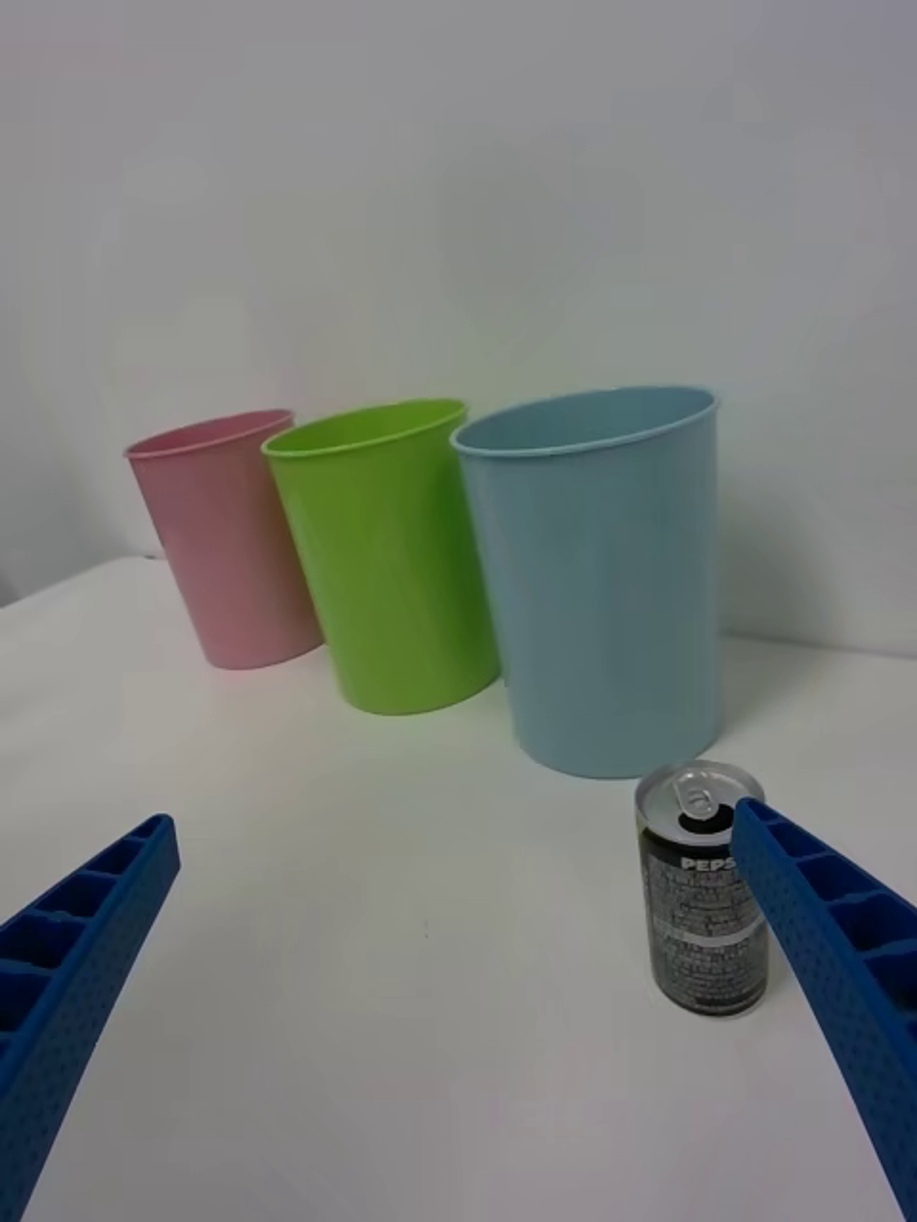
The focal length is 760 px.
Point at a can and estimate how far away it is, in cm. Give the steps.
Position in the image: (702, 917)
Endpoints: (697, 760), (707, 1014)
Size in pixels = √((707 - 697)² + (1014 - 760)²) = 254 px
True size ≈ 11.1 cm
Depth = focal length × true size / size in pixels = 760 × 11.1 / 254 = 33.2 cm
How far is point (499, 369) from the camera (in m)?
0.650
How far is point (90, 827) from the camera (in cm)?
54.3
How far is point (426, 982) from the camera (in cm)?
37.2
